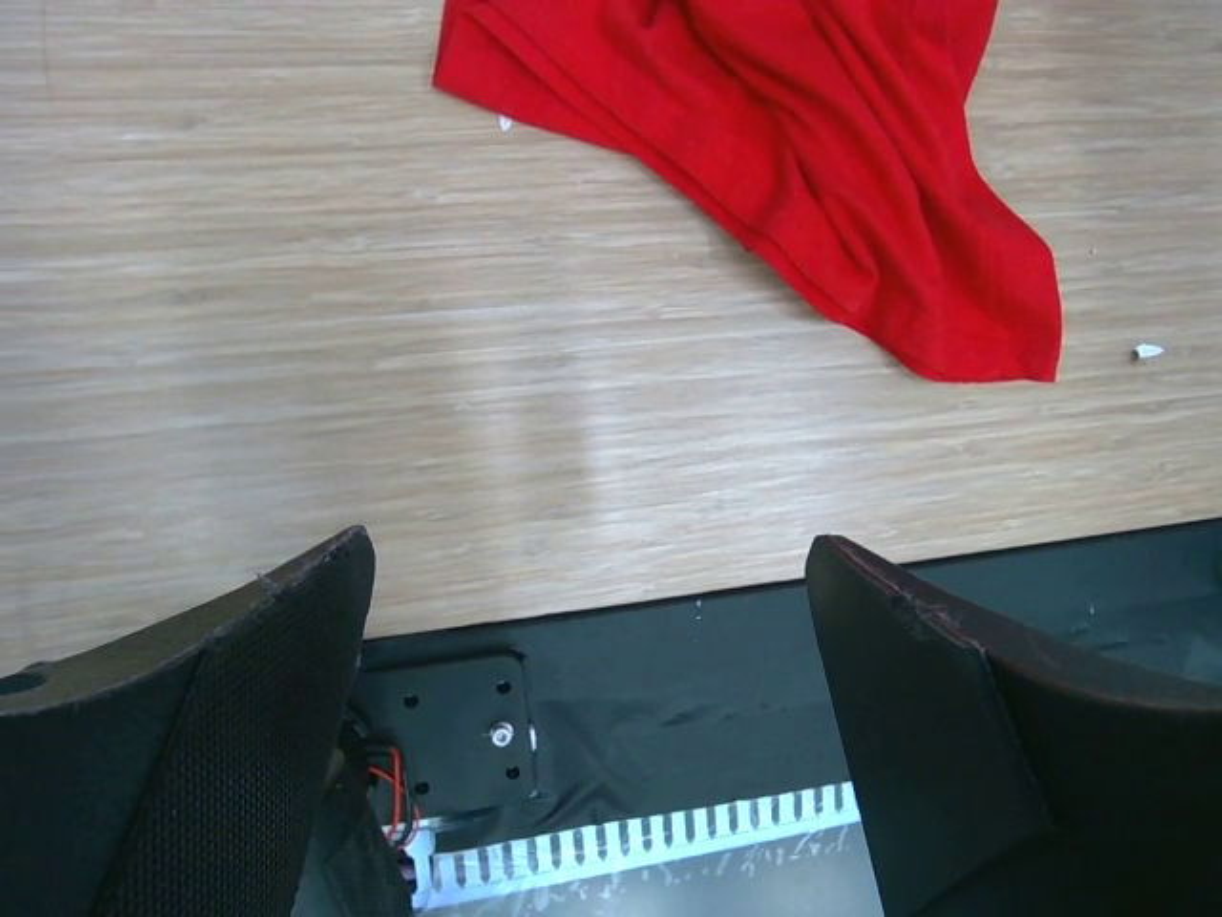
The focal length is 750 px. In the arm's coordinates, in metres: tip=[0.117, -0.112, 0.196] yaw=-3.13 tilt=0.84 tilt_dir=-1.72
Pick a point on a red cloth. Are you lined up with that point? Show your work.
Red cloth: pixel (808, 119)
Spot straight below the gripper: (526, 480)
Error right in the image ~ 0.116 m
Error up in the image ~ 0.153 m
Image right, in the arm's axes = (cos(yaw), sin(yaw)) = (cos(-3.13), sin(-3.13)) = (-1.000, -0.012)
Image up, in the arm's axes = (-sin(yaw), cos(yaw)) = (0.012, -1.000)
Move = error right * image right + error up * image up = 0.116 * (-1.000, -0.012) + 0.153 * (0.012, -1.000) = (-0.114, -0.154) m
New position = tip + move = (0.117, -0.112) + (-0.114, -0.154) = (0.003, -0.266) m
Distance to move = sqrt((-0.114)**2 + (-0.154)**2) = 0.192 m
Lined up (within 0.02 m)? 0.192 >= 0.02, so no
